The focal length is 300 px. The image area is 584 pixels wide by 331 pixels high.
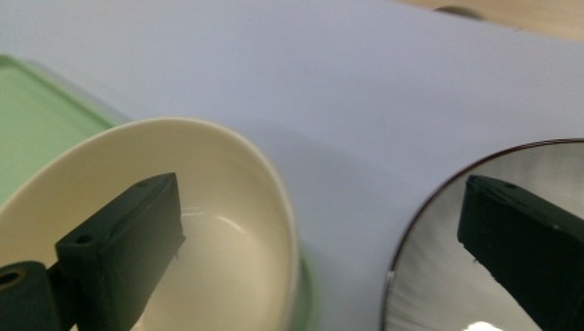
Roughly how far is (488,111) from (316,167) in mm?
111

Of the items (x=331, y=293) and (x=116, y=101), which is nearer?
(x=331, y=293)

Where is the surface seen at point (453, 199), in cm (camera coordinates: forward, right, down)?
(13.1, 7.2, 1.5)

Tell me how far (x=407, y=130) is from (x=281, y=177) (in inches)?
3.23

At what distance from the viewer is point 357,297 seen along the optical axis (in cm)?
14.2

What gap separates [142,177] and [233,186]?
4.1cm

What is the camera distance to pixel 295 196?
172 millimetres

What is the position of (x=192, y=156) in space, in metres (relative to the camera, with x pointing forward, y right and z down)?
(0.137, -0.045, -0.004)

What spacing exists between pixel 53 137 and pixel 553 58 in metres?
0.354

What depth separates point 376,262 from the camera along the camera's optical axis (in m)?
0.148

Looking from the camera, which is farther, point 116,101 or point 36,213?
point 116,101

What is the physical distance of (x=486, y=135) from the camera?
0.173 m

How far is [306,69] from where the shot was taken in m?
0.221

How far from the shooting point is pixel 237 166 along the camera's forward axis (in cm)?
13.4

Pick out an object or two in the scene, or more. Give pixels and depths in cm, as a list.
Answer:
- bowl (227, 228): 16.4 cm
- plate (441, 228): 13.1 cm

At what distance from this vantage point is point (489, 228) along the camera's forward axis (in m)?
0.080

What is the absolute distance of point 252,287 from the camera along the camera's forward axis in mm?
148

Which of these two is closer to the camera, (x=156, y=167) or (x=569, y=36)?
(x=156, y=167)
